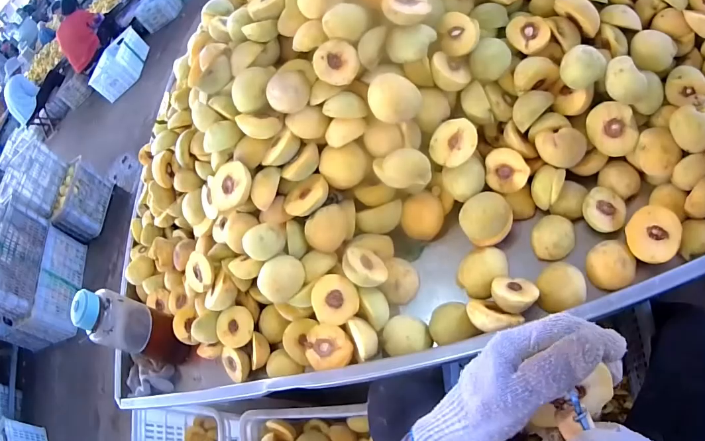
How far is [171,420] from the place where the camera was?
0.99 metres

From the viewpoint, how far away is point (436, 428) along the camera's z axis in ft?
0.83

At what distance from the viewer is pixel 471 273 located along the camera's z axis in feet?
1.72

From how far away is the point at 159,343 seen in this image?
0.71 meters

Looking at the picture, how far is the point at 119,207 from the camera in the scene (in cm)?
193.3

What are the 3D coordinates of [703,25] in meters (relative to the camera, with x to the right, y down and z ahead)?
(0.476, -0.274, 0.358)

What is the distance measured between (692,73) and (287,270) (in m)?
0.62

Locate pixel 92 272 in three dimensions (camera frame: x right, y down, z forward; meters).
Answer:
(-1.385, 0.274, 1.831)

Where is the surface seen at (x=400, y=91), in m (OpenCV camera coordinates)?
(0.060, -0.166, 0.505)

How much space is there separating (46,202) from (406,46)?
211.9 cm

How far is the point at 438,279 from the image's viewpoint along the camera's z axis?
587 mm

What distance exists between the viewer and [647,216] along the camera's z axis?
42.2 cm

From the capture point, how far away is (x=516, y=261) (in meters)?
0.53

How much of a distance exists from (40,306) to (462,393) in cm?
197.0

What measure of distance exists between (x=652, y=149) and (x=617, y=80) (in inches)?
4.15

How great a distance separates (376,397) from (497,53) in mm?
486

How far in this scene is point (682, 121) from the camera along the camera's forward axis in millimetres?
368
